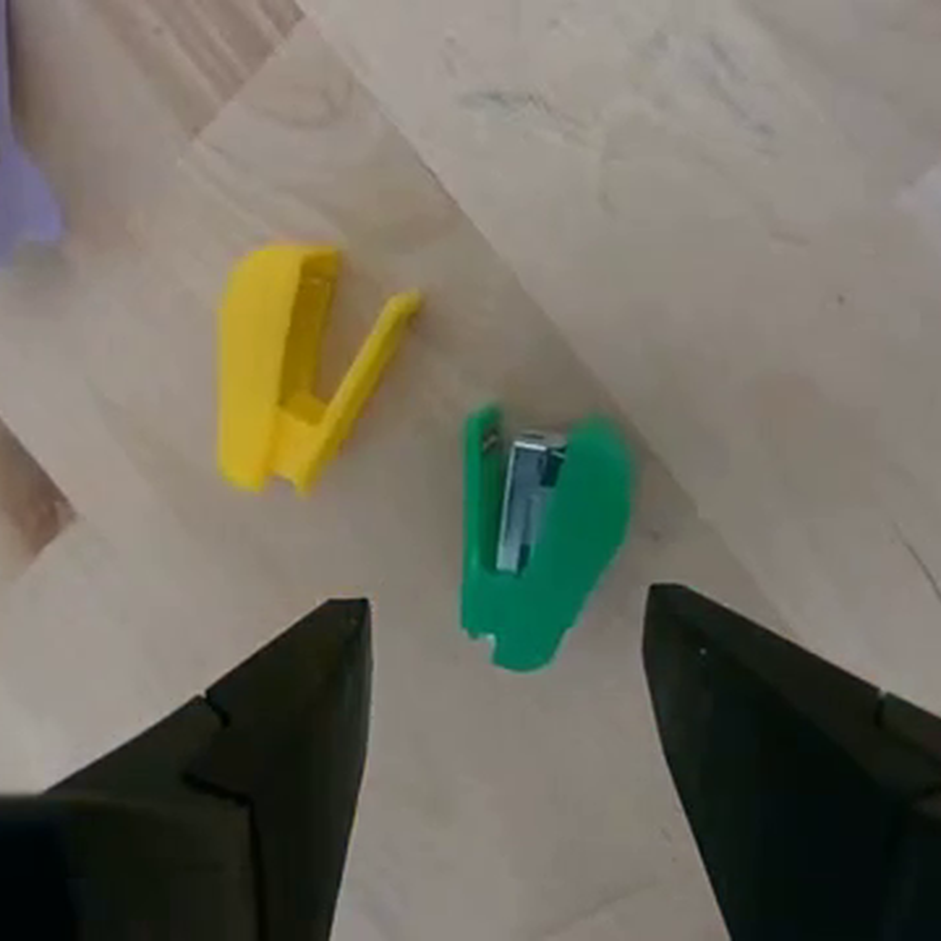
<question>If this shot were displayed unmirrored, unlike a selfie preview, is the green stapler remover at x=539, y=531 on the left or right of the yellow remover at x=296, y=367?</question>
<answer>Right</answer>
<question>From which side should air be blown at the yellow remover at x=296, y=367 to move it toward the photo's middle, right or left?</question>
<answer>Left</answer>
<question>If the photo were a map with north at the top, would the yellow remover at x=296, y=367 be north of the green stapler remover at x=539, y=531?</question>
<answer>Yes</answer>
